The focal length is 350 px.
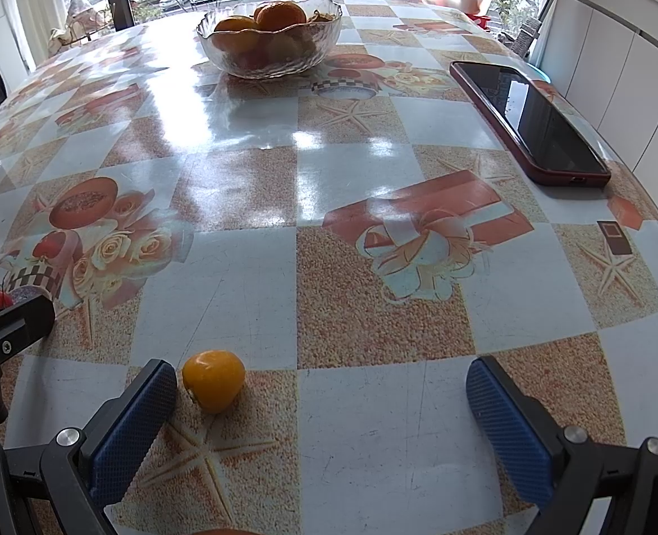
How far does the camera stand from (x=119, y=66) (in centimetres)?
30.8

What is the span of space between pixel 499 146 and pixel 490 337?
0.138m

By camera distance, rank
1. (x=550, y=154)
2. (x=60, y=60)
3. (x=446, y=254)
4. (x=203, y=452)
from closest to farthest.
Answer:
(x=203, y=452) → (x=446, y=254) → (x=550, y=154) → (x=60, y=60)

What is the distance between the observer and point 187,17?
1.364ft

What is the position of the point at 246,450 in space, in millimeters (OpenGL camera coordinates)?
(-26, -59, -98)

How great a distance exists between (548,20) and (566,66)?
0.868 ft

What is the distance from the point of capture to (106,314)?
0.411ft

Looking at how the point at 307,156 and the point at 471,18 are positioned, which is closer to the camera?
the point at 307,156

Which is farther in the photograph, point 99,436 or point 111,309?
point 111,309

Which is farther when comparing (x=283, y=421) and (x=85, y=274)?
(x=85, y=274)

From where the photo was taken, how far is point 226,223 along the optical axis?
0.502 ft

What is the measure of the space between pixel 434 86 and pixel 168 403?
277 mm

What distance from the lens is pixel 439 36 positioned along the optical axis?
1.076 feet

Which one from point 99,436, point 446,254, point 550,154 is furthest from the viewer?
point 550,154

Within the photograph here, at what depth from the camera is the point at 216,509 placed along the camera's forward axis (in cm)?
8.6

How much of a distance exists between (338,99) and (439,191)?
108mm

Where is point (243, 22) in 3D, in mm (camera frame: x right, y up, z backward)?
(-62, 182, -203)

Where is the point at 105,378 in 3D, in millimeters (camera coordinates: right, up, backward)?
(-87, -44, -109)

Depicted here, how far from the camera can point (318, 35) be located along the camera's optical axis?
21.7 centimetres

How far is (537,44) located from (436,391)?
2.070m

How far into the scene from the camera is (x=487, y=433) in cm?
9.1

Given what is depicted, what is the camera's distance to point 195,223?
154mm

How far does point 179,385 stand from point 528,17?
1.988 m
